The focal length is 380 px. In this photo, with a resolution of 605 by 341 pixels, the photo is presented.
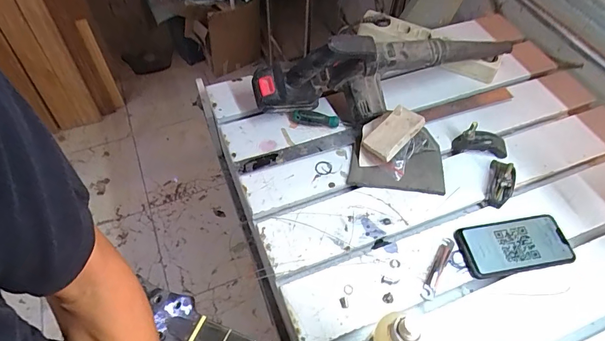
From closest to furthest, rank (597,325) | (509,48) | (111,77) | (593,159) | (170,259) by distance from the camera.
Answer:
(597,325)
(593,159)
(509,48)
(170,259)
(111,77)

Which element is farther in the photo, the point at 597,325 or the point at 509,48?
the point at 509,48

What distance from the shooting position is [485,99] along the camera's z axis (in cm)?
70.2

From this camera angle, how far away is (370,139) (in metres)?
0.61

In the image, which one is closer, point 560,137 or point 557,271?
point 557,271

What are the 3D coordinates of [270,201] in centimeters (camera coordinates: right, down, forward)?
(-5.0, 4.8, 59.8)

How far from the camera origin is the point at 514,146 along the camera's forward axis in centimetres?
65.8

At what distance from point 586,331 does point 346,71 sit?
0.48 meters

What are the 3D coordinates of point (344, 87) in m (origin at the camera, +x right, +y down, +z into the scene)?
(0.071, -0.139, 0.647)

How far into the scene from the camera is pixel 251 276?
4.275 ft

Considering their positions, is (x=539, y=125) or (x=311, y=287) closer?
(x=311, y=287)

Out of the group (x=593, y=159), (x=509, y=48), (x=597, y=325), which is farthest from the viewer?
(x=509, y=48)

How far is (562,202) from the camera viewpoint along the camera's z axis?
0.61 meters

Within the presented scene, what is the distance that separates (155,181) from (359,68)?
1177mm

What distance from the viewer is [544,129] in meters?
0.69

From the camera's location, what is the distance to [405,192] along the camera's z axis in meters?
0.60

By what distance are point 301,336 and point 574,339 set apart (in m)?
0.35

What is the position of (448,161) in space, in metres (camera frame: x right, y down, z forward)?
(0.244, -0.016, 0.644)

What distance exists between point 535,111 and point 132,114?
1.57 meters

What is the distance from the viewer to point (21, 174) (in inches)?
9.35

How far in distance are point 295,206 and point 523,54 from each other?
2.132 ft

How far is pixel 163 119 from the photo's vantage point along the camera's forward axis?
1755 millimetres

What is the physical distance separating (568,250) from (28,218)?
63.6cm
